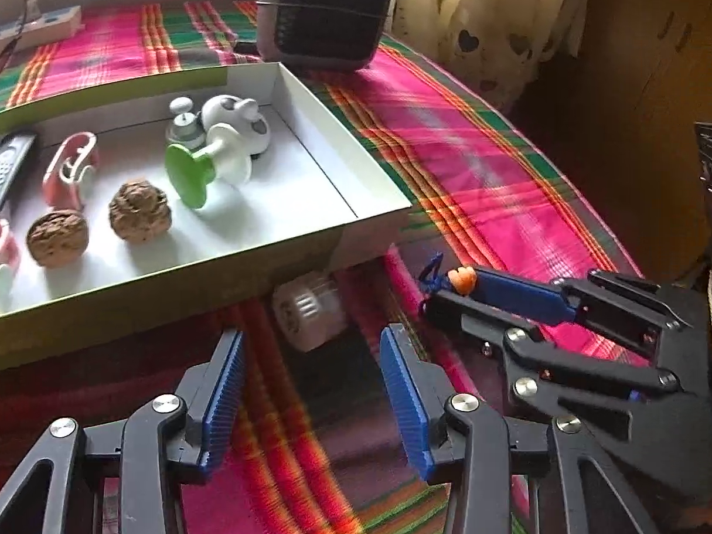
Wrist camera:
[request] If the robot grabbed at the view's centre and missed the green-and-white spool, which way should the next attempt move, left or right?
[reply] left
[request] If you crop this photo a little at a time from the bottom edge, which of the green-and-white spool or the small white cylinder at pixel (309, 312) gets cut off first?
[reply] the small white cylinder
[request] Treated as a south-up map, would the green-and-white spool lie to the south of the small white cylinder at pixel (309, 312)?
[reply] yes
